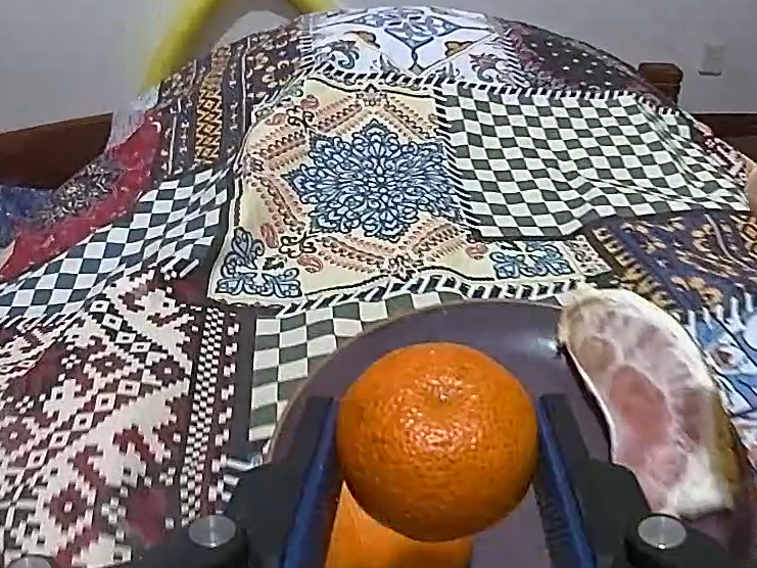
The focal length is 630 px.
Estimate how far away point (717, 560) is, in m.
0.069
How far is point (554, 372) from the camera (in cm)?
28.8
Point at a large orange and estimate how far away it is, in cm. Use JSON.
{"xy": [435, 427], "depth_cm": 9.9}
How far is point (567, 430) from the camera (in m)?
0.105
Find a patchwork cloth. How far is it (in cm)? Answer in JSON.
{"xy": [338, 174], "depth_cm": 45.4}
